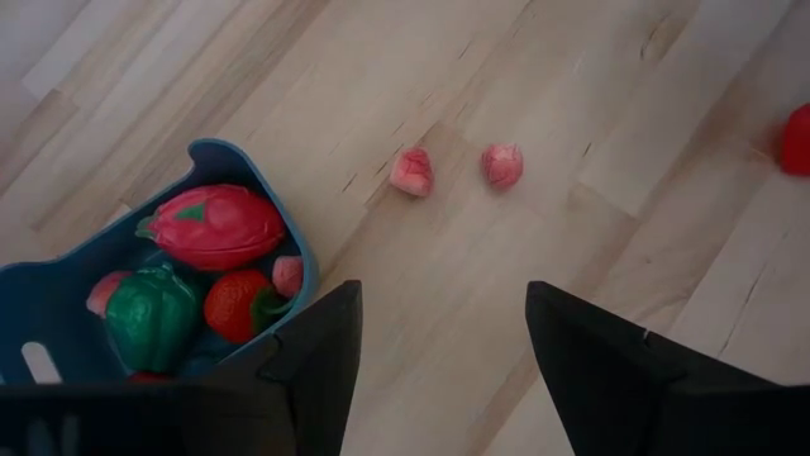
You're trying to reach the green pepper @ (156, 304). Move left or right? Left.
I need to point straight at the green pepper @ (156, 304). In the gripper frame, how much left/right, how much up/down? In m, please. Left: 0.144 m / down: 0.055 m.
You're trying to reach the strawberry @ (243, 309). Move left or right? Left.
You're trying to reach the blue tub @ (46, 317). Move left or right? Left.
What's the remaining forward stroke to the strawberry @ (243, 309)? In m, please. 0.094 m.
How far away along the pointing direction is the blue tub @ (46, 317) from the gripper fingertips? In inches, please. 3.8 in.
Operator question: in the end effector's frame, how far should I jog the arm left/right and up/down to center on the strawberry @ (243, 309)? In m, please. Left: 0.098 m / down: 0.058 m.
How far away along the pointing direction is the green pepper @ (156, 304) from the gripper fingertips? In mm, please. 93 mm.
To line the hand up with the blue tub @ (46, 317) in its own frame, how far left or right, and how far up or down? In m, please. Left: 0.209 m / down: 0.065 m.
